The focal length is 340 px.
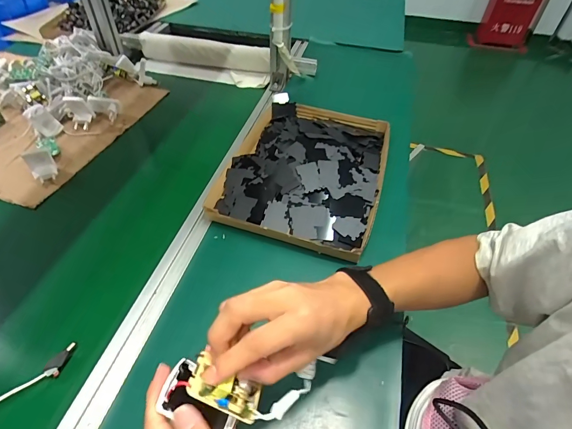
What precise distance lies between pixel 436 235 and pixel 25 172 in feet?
5.02

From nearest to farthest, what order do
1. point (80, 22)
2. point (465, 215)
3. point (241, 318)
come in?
point (241, 318)
point (80, 22)
point (465, 215)

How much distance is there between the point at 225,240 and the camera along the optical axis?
1.686ft

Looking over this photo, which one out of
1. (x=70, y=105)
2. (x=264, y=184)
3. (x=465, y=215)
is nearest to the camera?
(x=264, y=184)

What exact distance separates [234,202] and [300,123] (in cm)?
21.9

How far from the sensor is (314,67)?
859mm

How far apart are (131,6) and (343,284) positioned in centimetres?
116.1

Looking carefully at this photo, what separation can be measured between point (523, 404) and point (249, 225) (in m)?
0.37

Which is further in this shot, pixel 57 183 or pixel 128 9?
pixel 128 9

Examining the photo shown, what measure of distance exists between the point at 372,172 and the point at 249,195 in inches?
8.44

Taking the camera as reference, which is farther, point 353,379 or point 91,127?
point 91,127

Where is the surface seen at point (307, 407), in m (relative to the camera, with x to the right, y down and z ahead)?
(0.023, 0.207, 0.366)

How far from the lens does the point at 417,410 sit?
0.46 m

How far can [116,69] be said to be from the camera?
794 millimetres

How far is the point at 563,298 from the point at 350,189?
0.30 meters

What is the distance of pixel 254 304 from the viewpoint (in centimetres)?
24.8

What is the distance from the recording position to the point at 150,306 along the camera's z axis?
0.44 m

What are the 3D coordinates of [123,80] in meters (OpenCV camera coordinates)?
(-0.399, -0.330, 0.835)

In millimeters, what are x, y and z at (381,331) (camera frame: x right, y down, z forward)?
(119, 146, 426)

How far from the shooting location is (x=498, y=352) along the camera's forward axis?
23.16 inches

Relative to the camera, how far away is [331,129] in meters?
0.67

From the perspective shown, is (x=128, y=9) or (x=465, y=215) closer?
(x=128, y=9)

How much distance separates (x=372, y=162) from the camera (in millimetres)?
619
